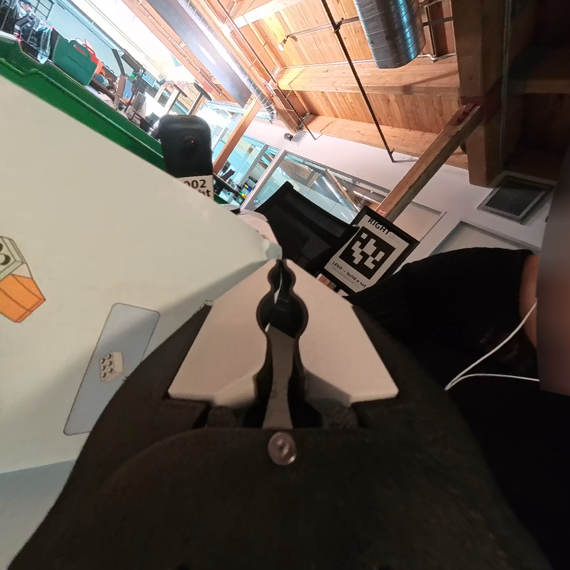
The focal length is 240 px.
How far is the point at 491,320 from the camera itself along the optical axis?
0.958 feet

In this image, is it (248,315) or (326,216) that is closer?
(248,315)

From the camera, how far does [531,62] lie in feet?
7.007

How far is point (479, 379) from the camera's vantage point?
0.264 m

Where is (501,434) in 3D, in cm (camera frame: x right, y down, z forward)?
(20.7, 14.3, 22.9)

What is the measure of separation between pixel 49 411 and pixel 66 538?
0.071 meters

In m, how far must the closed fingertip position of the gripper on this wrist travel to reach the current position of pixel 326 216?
0.873

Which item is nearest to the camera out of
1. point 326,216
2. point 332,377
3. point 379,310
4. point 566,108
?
point 332,377

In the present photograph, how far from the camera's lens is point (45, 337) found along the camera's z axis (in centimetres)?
8.4

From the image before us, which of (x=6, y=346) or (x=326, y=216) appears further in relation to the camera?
(x=326, y=216)

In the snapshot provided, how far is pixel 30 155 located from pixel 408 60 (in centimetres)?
309.3

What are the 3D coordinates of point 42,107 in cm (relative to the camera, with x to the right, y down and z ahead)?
(-7.2, -5.3, 7.1)

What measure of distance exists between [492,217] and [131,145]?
4049 millimetres

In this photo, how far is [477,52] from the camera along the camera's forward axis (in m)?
1.938

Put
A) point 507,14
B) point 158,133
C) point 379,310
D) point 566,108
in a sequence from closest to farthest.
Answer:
point 158,133 < point 379,310 < point 507,14 < point 566,108

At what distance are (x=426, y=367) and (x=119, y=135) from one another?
44.9 centimetres

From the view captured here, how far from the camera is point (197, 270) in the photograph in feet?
0.373

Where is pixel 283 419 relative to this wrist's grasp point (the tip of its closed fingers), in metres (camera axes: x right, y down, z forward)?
(-0.002, 0.133, 0.058)

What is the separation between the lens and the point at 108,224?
0.088 meters

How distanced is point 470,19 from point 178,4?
486.9cm

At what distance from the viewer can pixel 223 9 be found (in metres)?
3.794

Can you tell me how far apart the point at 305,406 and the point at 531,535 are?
0.198 meters

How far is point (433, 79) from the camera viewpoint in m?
2.731

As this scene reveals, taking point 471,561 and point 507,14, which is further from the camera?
point 507,14

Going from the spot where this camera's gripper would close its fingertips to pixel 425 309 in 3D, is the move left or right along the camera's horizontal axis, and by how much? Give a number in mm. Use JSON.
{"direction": "right", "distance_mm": 206}

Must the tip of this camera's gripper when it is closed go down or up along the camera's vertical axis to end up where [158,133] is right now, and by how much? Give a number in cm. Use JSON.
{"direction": "up", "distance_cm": 11.8}

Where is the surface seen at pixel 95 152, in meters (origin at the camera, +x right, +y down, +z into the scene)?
(-0.065, -0.045, 0.081)
